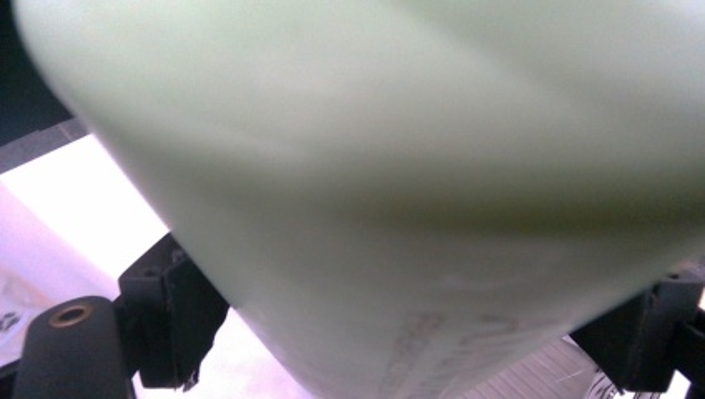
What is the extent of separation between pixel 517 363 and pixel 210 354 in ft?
0.772

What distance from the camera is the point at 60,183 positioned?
36.6cm

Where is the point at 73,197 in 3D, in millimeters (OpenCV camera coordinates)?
(-276, -2, 357)

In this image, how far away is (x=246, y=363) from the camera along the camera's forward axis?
27.0 centimetres

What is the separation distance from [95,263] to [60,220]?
6.8cm

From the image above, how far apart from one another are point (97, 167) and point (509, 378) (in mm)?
438

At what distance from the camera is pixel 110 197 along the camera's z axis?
358 millimetres

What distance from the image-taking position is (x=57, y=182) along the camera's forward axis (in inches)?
14.45

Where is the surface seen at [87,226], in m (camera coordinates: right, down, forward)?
(-0.248, 0.026, 0.336)

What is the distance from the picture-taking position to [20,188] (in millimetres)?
361

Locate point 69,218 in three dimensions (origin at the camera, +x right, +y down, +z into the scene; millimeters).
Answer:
(-270, 19, 342)

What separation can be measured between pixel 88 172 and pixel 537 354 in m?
0.457

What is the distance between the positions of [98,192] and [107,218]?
1.49 inches

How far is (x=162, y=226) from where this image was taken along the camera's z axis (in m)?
0.340

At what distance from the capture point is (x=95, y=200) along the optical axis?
13.96 inches

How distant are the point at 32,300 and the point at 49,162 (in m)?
0.251

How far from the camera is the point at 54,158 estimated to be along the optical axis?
385mm

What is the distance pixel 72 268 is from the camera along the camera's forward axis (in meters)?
0.220
